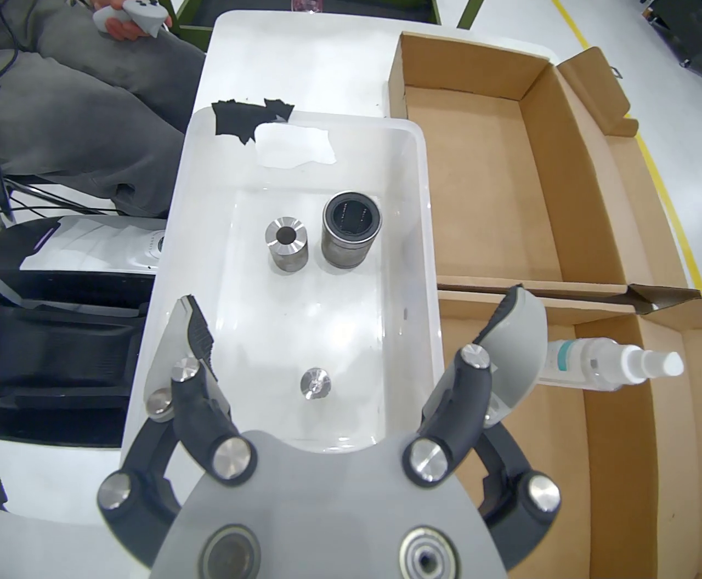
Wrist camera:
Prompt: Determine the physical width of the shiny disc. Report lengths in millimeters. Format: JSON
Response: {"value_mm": 25}

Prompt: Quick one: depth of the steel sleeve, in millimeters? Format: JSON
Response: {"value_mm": 250}

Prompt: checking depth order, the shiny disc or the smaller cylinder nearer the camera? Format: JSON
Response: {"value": "shiny disc"}

